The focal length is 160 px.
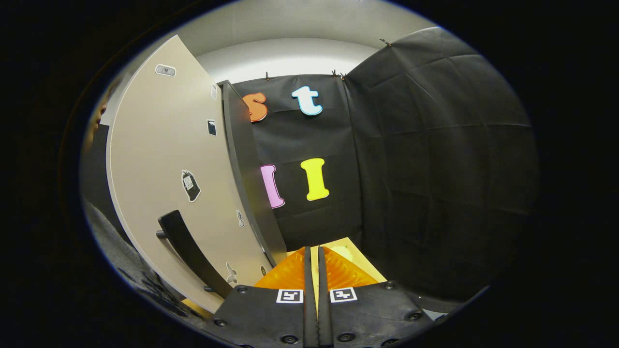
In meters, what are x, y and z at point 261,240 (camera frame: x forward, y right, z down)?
(0.411, -0.144, 0.212)

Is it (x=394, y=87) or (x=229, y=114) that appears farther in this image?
(x=394, y=87)

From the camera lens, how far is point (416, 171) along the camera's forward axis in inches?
26.14

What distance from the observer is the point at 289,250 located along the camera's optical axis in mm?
982

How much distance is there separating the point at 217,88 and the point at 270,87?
738mm

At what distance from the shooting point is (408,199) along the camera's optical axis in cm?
72.8

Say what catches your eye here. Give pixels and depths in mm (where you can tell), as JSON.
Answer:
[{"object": "open beige cabinet door", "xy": [159, 145]}, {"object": "yellow table", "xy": [367, 268], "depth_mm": 544}]

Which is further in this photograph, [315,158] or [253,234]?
[315,158]

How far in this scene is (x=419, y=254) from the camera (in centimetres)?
64.3

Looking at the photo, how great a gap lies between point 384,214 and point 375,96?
86.2cm

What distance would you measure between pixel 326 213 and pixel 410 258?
675mm

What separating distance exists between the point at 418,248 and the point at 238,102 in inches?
46.97

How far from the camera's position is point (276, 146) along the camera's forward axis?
92.9 cm

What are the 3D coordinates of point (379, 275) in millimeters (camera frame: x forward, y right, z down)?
(474, 283, 456)

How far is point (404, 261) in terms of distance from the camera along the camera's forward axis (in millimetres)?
742

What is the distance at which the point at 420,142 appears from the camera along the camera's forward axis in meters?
0.60

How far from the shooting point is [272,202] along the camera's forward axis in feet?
3.04

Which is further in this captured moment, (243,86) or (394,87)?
(243,86)
